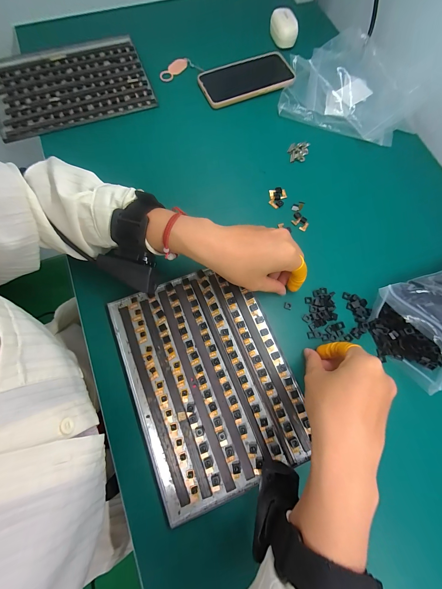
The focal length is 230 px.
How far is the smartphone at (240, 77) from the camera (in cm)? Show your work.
Opposite edges: (202, 93), (289, 65)
True size parallel to the image plane ≈ 15.9 cm
Size in pixels = √((289 − 202)² + (93 − 65)²) = 91 px
Distance from the camera = focal length × true size / size in pixels = 230 × 15.9 / 91 = 40.2 cm
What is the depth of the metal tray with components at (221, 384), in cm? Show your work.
Opposite edges: (177, 278), (242, 493)
True size parallel to the image plane ≈ 26.9 cm
Size in pixels = √((242 − 177)² + (493 − 278)²) = 225 px
Distance from the camera = focal length × true size / size in pixels = 230 × 26.9 / 225 = 27.5 cm
